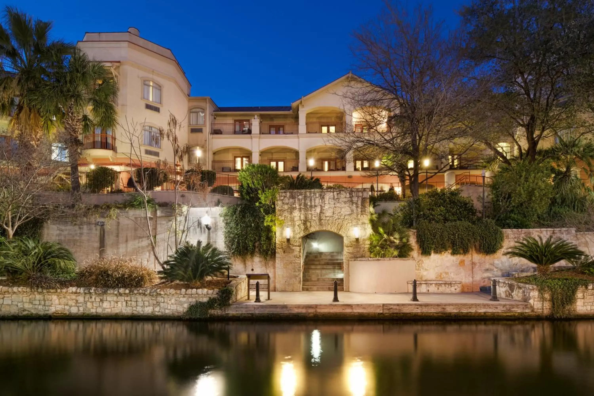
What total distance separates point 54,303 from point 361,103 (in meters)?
15.6

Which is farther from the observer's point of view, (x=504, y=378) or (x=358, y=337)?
(x=358, y=337)

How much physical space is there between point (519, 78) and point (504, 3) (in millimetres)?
3826

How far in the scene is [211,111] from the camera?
1393 inches

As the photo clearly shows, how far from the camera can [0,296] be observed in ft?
41.6

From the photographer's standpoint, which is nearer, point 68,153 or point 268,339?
point 268,339

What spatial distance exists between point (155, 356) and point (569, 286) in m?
11.8

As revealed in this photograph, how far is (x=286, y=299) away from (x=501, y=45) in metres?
16.3

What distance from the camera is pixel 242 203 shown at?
17672 mm

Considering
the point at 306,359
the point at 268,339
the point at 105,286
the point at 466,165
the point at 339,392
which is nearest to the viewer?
the point at 339,392

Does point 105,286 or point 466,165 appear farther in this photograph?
point 466,165

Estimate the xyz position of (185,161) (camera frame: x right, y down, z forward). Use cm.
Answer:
(-881, -288, 3234)

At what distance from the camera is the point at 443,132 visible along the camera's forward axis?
62.2 ft

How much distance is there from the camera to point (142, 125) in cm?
2789

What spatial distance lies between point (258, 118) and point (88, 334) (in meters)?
25.8

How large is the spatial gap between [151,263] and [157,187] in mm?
4628

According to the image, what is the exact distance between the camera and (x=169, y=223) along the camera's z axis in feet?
57.4

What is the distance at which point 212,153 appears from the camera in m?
34.7

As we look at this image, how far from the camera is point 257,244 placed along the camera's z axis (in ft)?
54.6

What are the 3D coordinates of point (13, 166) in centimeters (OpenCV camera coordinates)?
(-1144, -128, 1647)

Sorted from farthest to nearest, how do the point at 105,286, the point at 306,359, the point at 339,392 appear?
the point at 105,286 → the point at 306,359 → the point at 339,392

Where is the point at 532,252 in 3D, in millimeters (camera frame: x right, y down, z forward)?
(7818, 1796, 13539)

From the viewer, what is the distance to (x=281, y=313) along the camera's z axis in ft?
40.2
